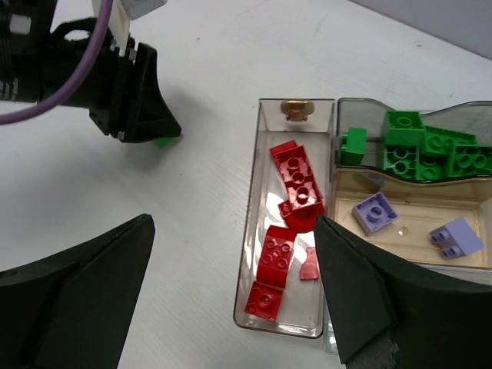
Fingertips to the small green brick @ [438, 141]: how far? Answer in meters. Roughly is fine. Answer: ~0.28 meters
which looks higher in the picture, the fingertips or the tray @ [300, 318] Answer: the fingertips
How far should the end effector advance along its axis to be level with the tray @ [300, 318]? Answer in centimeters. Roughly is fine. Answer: ~1 centimeter
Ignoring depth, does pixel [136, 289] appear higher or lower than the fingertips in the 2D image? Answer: lower
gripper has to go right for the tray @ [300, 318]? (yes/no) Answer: yes
